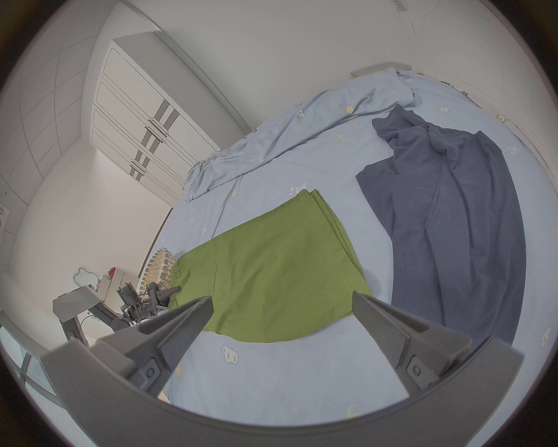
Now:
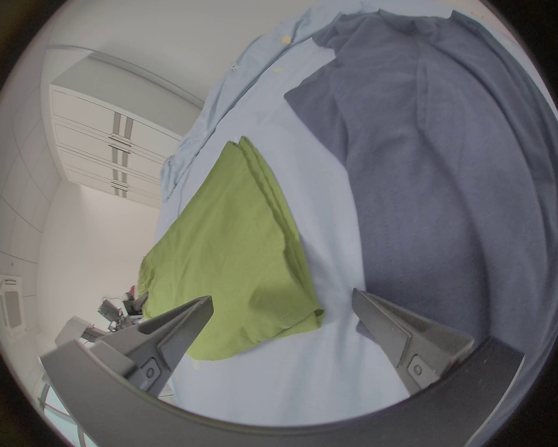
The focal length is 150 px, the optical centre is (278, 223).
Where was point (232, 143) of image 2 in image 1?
[306, 191]
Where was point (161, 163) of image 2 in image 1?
[190, 164]
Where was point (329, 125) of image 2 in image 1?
[385, 211]
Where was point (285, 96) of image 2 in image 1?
[356, 177]
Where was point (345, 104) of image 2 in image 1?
[397, 205]
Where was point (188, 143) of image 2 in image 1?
[236, 161]
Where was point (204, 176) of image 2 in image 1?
[262, 200]
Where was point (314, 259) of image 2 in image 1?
[371, 277]
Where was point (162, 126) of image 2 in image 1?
[204, 130]
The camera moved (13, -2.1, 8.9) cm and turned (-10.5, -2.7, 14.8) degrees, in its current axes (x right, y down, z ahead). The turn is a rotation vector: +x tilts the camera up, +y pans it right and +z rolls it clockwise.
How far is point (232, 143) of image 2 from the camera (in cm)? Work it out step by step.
In image 1: (306, 191)
Lens distortion: too large to triangulate
Depth by eye ≈ 23.5 cm
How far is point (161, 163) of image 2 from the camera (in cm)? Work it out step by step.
In image 1: (190, 164)
Lens distortion: too large to triangulate
Depth by eye ≈ 119.3 cm
